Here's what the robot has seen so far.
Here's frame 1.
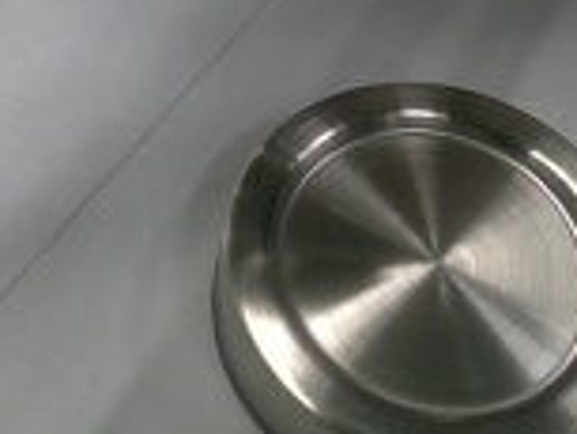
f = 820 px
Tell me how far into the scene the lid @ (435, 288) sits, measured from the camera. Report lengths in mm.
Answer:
~132 millimeters.
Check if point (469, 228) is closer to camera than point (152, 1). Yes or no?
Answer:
Yes.
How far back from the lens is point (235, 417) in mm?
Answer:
~135 millimeters.
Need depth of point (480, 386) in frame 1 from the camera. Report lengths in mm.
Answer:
~124 millimeters.
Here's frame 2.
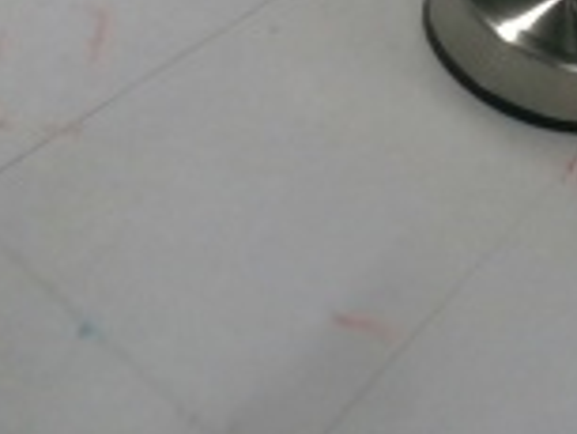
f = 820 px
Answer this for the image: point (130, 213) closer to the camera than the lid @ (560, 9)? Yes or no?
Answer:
Yes.
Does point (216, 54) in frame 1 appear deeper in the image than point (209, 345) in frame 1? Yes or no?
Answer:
Yes.
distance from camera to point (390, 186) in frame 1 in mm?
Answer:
~142 millimeters.
